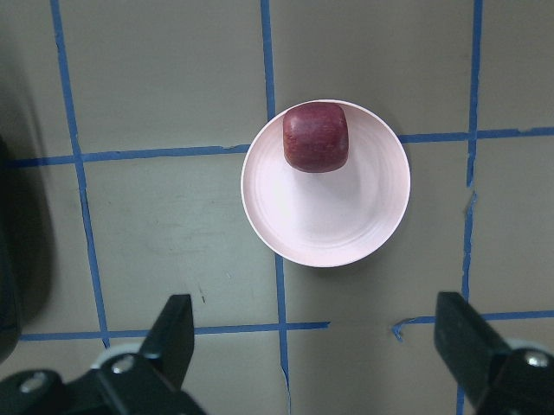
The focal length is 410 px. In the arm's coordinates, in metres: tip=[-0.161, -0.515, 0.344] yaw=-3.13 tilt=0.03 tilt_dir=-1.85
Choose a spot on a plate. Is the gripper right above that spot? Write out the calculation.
Plate: pixel (322, 220)
Where the gripper would land: (297, 189)
Gap right in the image ≈ 0.031 m
Gap up in the image ≈ -0.039 m
Image right, in the arm's axes = (cos(yaw), sin(yaw)) = (cos(-3.13), sin(-3.13)) = (-1.000, -0.012)
Image up, in the arm's axes = (-sin(yaw), cos(yaw)) = (0.012, -1.000)
Move = gap right · image right + gap up · image up = 0.031 · (-1.000, -0.012) + (-0.039) · (0.012, -1.000) = (-0.031, 0.039) m
Target = tip + move = (-0.161, -0.515) + (-0.031, 0.039) = (-0.192, -0.476) m
Distance to move = √((-0.031)² + 0.039²) = 0.050 m
Lined up (within 0.02 m)? 0.050 ≥ 0.02, so no
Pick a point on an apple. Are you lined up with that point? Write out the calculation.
Apple: pixel (314, 125)
Where the gripper would land: (297, 189)
Gap right in the image ≈ 0.017 m
Gap up in the image ≈ 0.074 m
Image right, in the arm's axes = (cos(yaw), sin(yaw)) = (cos(-3.13), sin(-3.13)) = (-1.000, -0.012)
Image up, in the arm's axes = (-sin(yaw), cos(yaw)) = (0.012, -1.000)
Move = gap right · image right + gap up · image up = 0.017 · (-1.000, -0.012) + 0.074 · (0.012, -1.000) = (-0.016, -0.074) m
Target = tip + move = (-0.161, -0.515) + (-0.016, -0.074) = (-0.177, -0.589) m
Distance to move = √((-0.016)² + (-0.074)²) = 0.076 m
Lined up (within 0.02 m)? 0.076 ≥ 0.02, so no
